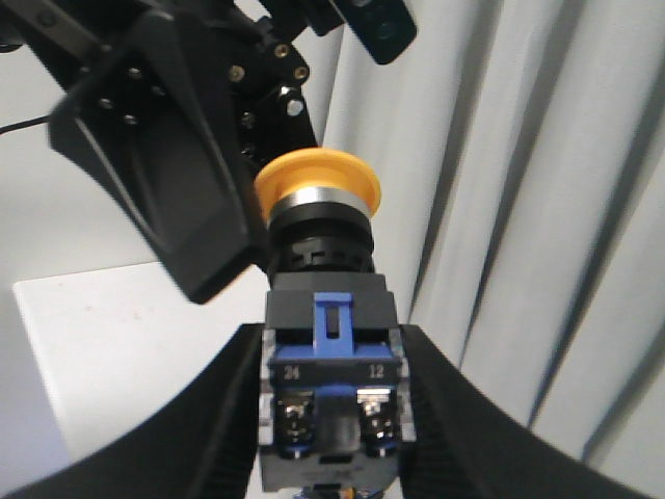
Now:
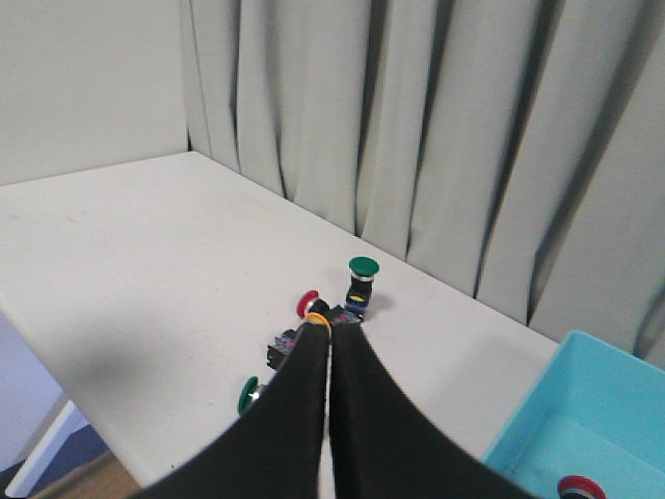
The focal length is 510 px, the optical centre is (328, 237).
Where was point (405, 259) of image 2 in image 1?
hidden
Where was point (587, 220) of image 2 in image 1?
[642, 429]
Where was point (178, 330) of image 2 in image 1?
hidden
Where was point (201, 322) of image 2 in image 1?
hidden
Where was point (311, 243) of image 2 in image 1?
hidden
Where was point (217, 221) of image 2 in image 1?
hidden
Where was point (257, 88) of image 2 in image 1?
hidden
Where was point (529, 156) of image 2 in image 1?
[584, 347]
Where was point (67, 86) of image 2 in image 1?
hidden
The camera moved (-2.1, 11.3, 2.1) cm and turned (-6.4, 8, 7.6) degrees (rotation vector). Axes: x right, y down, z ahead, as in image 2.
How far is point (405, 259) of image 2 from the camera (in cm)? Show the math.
In image 1: hidden, so can't triangulate
Estimated depth ≈ 78.7 cm
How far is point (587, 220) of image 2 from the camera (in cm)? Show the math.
In image 1: (642, 429)
Lens distortion: small
Corrected for the turn = (642, 429) rotated by (6.4, -8, -7.6) degrees = (560, 321)
Parallax in y = 321 − 220 = 101 px
Pixels from centre = 321 − 237 = 84 px
Depth = (focal length × move down − pixels from centre × move ahead) ÷ parallax = (510 × 11.3 − 84 × 2.1) ÷ 101 = (5763 − 176.4) ÷ 101 = 5586.6 ÷ 101 = 55.3 cm
